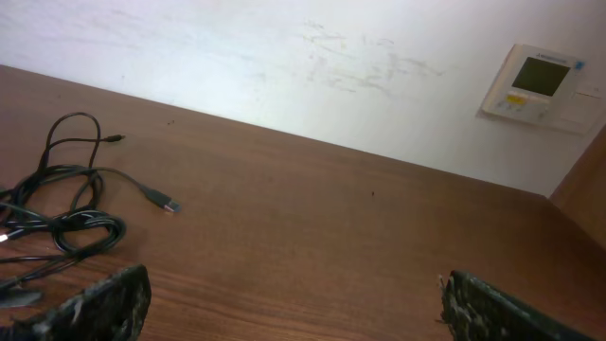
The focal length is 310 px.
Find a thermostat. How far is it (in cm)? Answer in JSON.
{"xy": [533, 88], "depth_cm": 54.9}
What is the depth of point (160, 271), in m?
0.28
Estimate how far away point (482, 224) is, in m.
0.50
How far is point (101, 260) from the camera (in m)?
0.28
